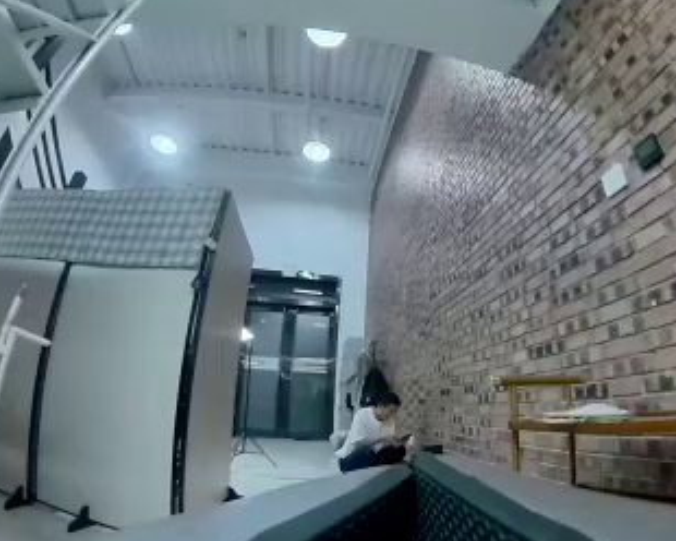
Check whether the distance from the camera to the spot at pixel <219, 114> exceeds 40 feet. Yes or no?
no
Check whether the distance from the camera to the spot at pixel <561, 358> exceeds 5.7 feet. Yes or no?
no
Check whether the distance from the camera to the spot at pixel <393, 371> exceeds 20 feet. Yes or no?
no
